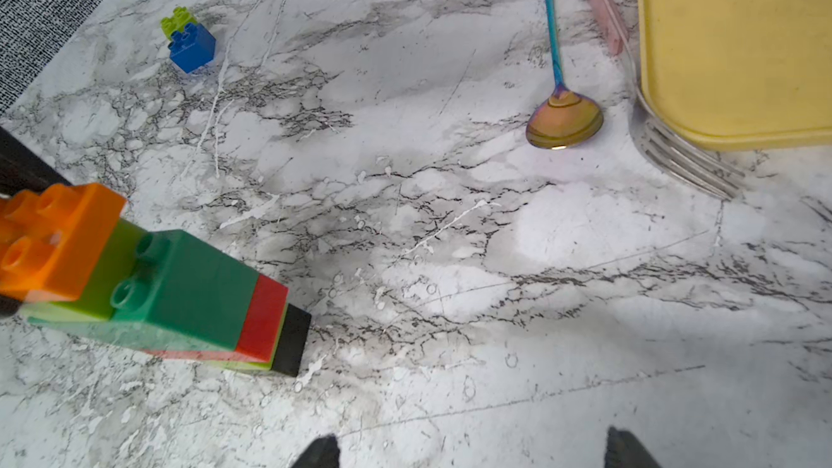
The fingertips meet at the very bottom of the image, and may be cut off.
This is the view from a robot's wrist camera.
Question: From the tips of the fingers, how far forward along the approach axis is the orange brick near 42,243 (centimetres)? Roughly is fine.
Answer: Roughly 4 centimetres ahead of the tips.

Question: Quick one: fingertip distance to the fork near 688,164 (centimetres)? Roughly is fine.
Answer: I estimate 16 centimetres.

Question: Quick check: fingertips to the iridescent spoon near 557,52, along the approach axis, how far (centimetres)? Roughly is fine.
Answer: About 21 centimetres.

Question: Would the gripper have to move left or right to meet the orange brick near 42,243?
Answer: I'm going with left.

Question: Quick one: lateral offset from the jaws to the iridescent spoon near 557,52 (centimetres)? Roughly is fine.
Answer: 5 centimetres right, approximately.

